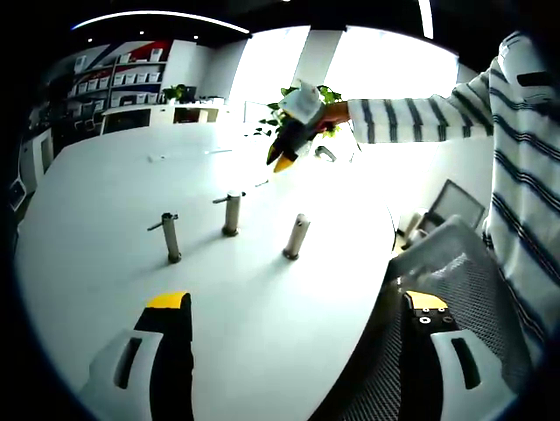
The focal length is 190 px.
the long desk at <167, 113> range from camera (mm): 1942
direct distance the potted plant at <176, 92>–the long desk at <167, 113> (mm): 532
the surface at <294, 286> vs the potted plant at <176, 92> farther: potted plant at <176, 92>
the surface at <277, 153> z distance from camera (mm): 403
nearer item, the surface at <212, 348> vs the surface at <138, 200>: surface at <212, 348>
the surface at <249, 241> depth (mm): 262
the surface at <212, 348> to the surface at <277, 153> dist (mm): 383
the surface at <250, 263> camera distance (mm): 229
